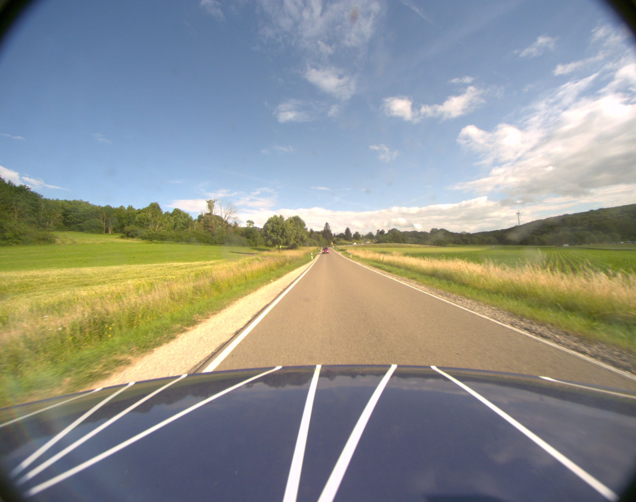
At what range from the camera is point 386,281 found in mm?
11706

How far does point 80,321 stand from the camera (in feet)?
19.3

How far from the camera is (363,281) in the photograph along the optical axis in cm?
1160

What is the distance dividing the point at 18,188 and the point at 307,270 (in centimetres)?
8526

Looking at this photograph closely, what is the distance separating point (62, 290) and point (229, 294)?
32.9 feet

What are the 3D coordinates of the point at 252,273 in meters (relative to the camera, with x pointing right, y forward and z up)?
(-4.51, 15.05, -1.33)

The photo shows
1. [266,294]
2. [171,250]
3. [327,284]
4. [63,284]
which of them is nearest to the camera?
[266,294]

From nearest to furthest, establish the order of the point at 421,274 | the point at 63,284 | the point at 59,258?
the point at 421,274 < the point at 63,284 < the point at 59,258

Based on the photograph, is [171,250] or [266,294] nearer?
[266,294]

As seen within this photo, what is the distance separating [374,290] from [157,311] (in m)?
7.61

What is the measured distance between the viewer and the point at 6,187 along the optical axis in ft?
168

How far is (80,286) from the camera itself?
564 inches

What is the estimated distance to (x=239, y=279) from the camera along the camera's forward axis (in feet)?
43.2

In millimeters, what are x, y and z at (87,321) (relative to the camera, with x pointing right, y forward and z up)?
(-5996, 5784, -1765)

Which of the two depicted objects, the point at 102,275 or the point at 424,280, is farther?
the point at 102,275

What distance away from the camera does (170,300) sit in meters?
8.88

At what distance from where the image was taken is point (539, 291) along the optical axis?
6.37 m

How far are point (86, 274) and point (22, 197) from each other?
217 ft

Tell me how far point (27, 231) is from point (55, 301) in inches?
2679

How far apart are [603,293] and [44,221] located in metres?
93.5

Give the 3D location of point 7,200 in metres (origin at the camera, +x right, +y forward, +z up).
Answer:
(-78.92, 56.49, 13.39)

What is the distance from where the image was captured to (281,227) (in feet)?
183

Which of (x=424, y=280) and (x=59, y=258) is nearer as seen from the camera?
(x=424, y=280)
